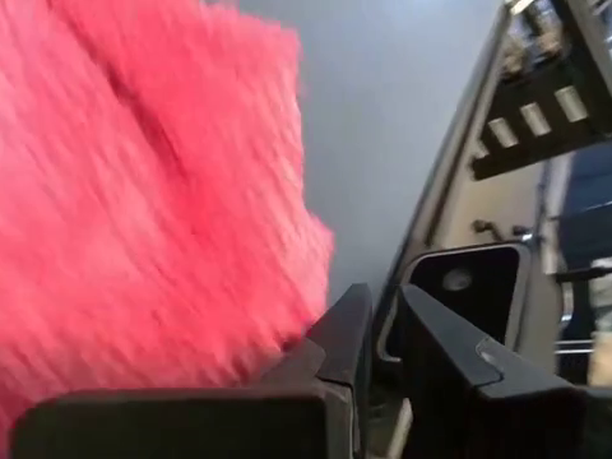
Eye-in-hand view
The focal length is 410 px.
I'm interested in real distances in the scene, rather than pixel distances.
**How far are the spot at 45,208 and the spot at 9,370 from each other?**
around 1.2 inches

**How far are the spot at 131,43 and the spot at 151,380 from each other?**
around 2.9 inches

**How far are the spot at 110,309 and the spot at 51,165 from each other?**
around 1.2 inches

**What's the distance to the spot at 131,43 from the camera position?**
around 3.7 inches

